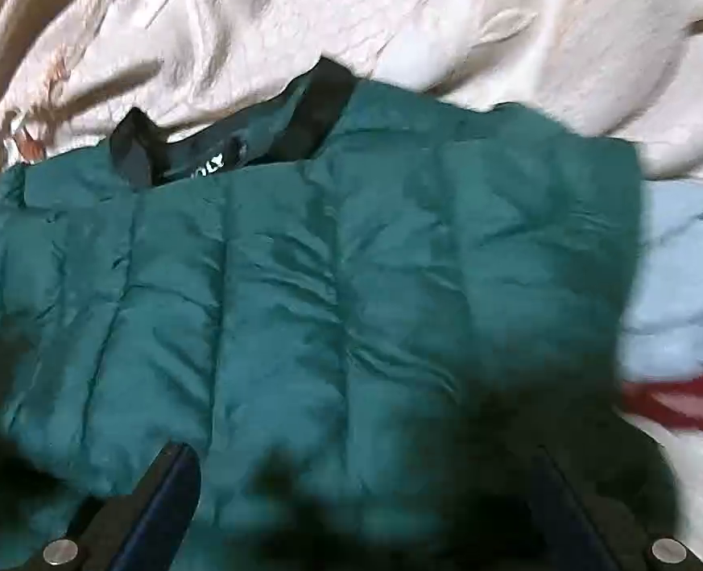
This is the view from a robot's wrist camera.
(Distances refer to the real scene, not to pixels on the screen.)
The estimated distance from the spot at pixel (x=545, y=188) to the spot at pixel (x=35, y=13) is 0.446 m.
Along the camera's viewing axis, the spot at pixel (x=545, y=188) is 0.213 m out.
Compared with the spot at pixel (x=436, y=142), the spot at pixel (x=505, y=100) is farther from the lens by 0.040 m.
Looking through the camera, the spot at pixel (x=473, y=19) is about 0.275 m away.
The segment joining the spot at pixel (x=622, y=259) and the spot at pixel (x=547, y=179) has a length of 0.051 m.
From the camera's viewpoint, the closer of the spot at pixel (x=547, y=179) and the spot at pixel (x=35, y=13) is the spot at pixel (x=547, y=179).
The spot at pixel (x=622, y=259) is at a depth of 0.195 m.
The segment joining the spot at pixel (x=505, y=100) and the spot at pixel (x=436, y=142) has a length of 0.080 m.
